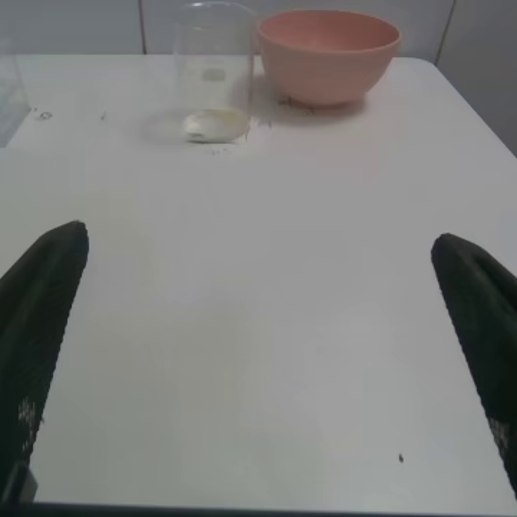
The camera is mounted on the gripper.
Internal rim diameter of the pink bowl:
14 cm
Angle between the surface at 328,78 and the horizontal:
69 degrees
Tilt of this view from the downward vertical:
48 degrees
